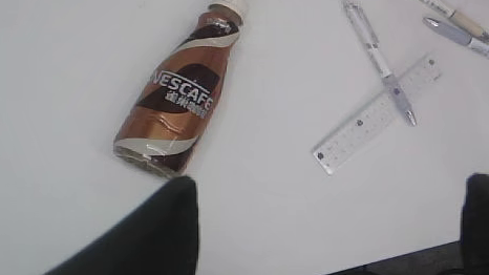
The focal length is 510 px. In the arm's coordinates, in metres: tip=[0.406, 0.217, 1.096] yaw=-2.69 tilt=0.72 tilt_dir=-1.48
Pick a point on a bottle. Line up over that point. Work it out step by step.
Bottle: at (158, 135)
Where the gripper would land: (202, 227)
Error right in the image: about -0.041 m
Error up in the image: about 0.063 m
Image right, in the arm's axes = (cos(yaw), sin(yaw)) = (cos(-2.69), sin(-2.69)) = (-0.900, -0.436)
Image up, in the arm's axes = (-sin(yaw), cos(yaw)) = (0.436, -0.900)
Move = error right * image right + error up * image up = -0.041 * (-0.900, -0.436) + 0.063 * (0.436, -0.900) = (0.064, -0.039) m
Goal = tip + move = (0.406, 0.217) + (0.064, -0.039) = (0.470, 0.178) m
Length of the move = sqrt(0.064^2 + (-0.039)^2) = 0.075 m
Lined up already (within 0.02 m)? 0.075 >= 0.02, so no
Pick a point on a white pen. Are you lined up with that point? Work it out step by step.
White pen: at (357, 17)
Where the gripper would land: (202, 227)
Error right in the image: about 0.136 m
Error up in the image: about 0.205 m
Image right, in the arm's axes = (cos(yaw), sin(yaw)) = (cos(-2.69), sin(-2.69)) = (-0.900, -0.436)
Image up, in the arm's axes = (-sin(yaw), cos(yaw)) = (0.436, -0.900)
Move = error right * image right + error up * image up = 0.136 * (-0.900, -0.436) + 0.205 * (0.436, -0.900) = (-0.033, -0.244) m
Goal = tip + move = (0.406, 0.217) + (-0.033, -0.244) = (0.373, -0.027) m
Length of the move = sqrt((-0.033)^2 + (-0.244)^2) = 0.246 m
Lined up (within 0.02 m)? 0.246 >= 0.02, so no
